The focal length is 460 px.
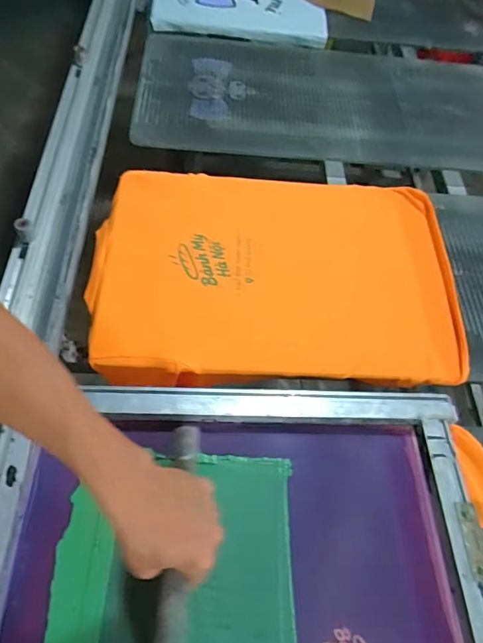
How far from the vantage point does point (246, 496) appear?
576 mm

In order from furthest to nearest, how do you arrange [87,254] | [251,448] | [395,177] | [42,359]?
[87,254], [395,177], [251,448], [42,359]

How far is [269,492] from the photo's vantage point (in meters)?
0.58

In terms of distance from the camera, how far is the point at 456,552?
0.54 metres

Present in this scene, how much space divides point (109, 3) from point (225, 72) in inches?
17.88

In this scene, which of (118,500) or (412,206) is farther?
(412,206)

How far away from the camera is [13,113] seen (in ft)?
6.62

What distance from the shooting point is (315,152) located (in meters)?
0.92

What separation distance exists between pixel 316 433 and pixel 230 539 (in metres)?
0.17

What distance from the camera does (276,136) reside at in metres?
0.95

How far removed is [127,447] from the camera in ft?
1.30

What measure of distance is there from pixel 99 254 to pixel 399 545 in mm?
607

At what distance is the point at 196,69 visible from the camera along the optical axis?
1033 millimetres

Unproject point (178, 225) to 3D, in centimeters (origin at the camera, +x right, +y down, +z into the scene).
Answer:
(-10.7, -16.4, 78.6)

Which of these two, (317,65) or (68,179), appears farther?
(317,65)

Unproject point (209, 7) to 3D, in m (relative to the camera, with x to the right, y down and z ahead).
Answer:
(-0.082, -0.801, 1.174)

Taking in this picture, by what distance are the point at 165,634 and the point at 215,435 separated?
0.26m

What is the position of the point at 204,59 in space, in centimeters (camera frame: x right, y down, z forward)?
(-8.5, -60.5, 106.1)

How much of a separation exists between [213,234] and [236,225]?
0.145 feet

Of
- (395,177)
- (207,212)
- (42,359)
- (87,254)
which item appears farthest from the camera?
(87,254)

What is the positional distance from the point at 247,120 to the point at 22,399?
2.576 feet

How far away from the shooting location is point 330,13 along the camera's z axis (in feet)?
3.83

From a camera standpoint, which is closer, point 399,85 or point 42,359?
point 42,359
